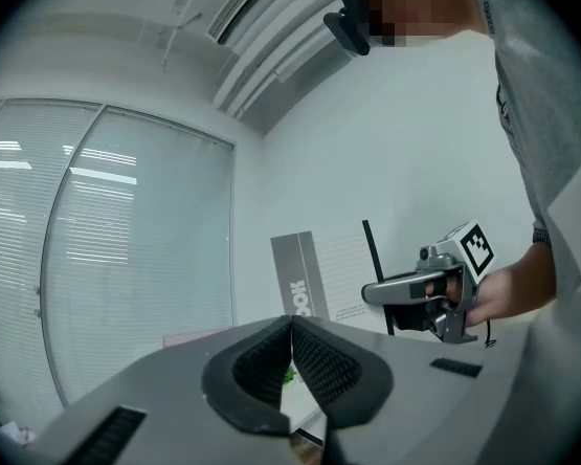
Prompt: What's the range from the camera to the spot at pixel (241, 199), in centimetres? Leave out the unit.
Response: 104

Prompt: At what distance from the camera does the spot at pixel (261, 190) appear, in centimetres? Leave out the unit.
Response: 116

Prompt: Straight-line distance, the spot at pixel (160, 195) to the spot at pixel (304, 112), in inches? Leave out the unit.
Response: 42

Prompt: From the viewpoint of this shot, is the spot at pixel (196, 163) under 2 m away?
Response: yep

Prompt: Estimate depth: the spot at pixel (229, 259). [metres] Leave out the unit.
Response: 0.91

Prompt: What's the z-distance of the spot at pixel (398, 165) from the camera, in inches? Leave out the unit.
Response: 22

